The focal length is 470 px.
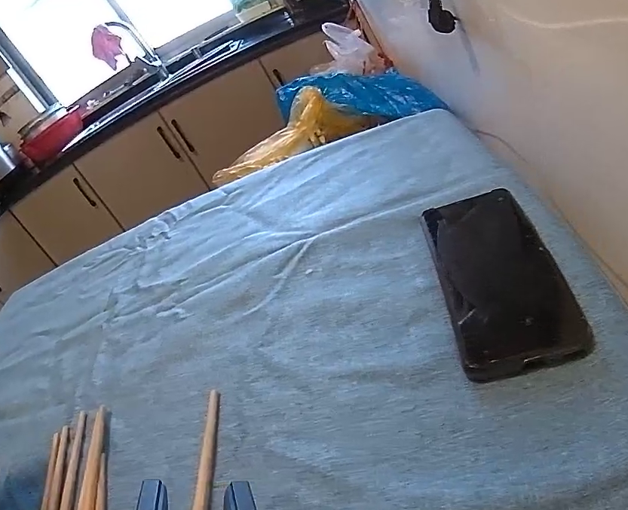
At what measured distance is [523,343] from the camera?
0.747 feet

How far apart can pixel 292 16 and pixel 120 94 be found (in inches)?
32.59

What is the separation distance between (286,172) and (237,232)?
0.120m

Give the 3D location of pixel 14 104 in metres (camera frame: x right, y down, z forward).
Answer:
(-1.321, -0.812, 1.795)

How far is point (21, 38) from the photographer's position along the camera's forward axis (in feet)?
5.736

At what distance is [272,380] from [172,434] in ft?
0.244

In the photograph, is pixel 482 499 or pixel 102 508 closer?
pixel 482 499

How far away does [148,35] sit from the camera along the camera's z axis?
6.022ft

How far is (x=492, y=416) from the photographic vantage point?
207 millimetres

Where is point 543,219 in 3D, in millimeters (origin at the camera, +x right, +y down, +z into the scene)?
(166, -35, 305)

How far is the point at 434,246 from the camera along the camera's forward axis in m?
0.324

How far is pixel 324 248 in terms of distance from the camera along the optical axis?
0.379 meters

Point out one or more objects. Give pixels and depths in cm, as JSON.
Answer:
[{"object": "phone", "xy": [503, 282], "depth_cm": 26.8}]

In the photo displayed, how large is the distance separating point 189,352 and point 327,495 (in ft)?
0.572

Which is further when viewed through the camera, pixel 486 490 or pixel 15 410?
pixel 15 410

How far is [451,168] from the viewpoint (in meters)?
0.414

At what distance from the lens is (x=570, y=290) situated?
241 mm

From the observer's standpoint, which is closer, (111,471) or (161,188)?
(111,471)
